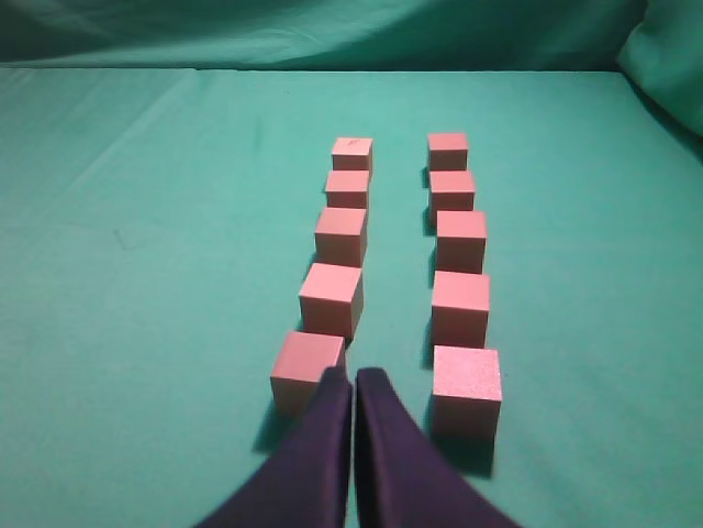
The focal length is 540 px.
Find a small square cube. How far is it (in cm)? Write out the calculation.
Location: (459, 228)
Opposite edges: (436, 242), (486, 242)
Size in pixels = 486 - 436 = 50 px
Physical size: about 3.0 cm
Depth = focal length * physical size / size in pixels = 540 * 3.0 / 50 = 32.4 cm
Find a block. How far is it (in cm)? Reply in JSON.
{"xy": [333, 288], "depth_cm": 30.3}
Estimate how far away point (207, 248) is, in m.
0.383
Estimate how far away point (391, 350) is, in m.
0.299
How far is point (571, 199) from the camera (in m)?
0.417
